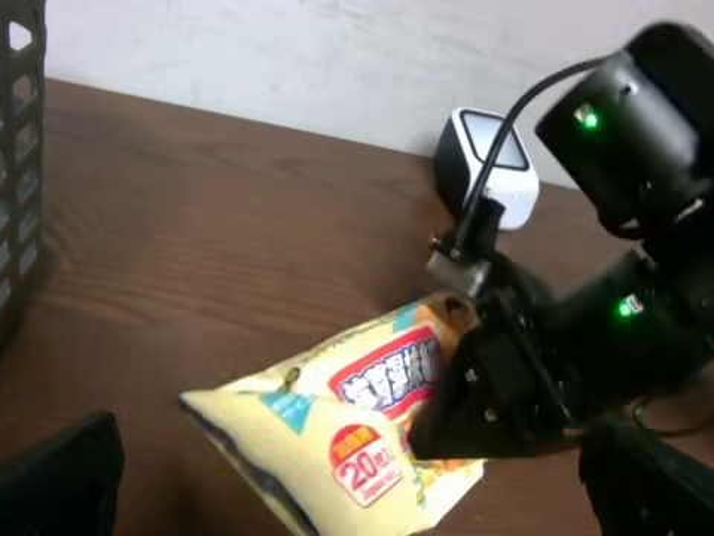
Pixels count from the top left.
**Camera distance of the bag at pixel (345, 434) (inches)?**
9.7

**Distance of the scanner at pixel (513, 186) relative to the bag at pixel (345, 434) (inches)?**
13.4

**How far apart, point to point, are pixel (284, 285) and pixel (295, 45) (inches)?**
12.2

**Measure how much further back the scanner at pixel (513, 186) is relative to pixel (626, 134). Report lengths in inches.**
11.8

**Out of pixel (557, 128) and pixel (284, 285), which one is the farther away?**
pixel (284, 285)

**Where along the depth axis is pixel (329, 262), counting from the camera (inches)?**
15.8

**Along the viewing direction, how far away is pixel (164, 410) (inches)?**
10.2

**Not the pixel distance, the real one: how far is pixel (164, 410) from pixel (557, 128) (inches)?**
9.5

